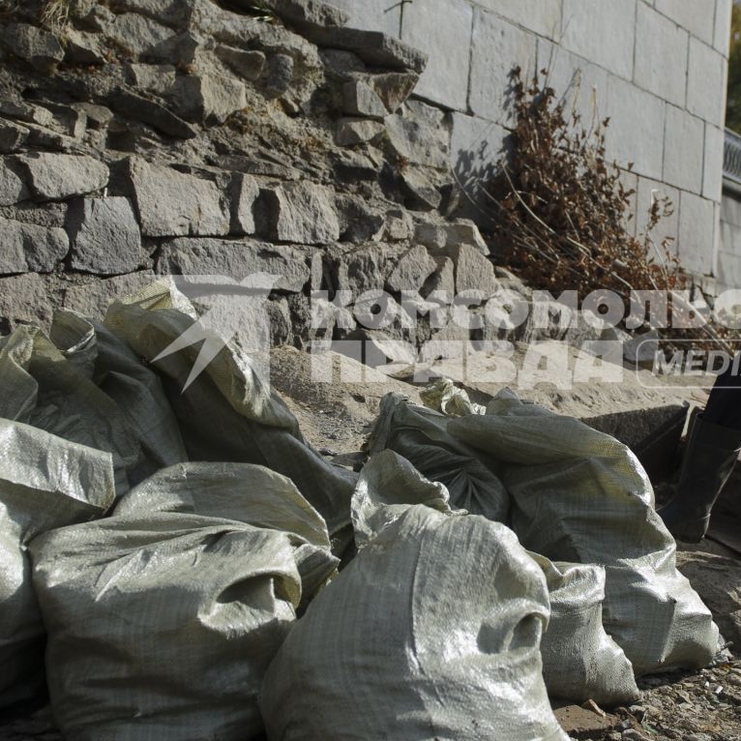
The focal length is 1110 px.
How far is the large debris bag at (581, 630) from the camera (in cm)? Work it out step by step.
Endpoints: (582, 563), (600, 705)
Actual size ~ 27.1 cm
Size in pixels = sqrt((600 - 582)**2 + (705 - 563)**2) = 143 px
Depth = focal length * actual size / size in pixels = 1110 * 27.1 / 143 = 210.4 cm
